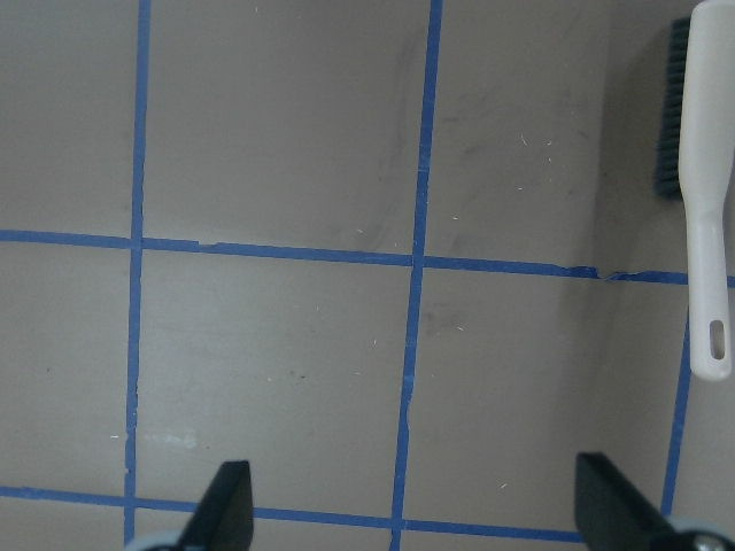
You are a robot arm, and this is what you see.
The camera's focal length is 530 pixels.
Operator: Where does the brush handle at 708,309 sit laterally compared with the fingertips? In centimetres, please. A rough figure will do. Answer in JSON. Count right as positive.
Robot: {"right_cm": 22}
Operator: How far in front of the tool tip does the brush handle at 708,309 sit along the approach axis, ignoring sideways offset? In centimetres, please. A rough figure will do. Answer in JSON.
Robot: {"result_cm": 22}
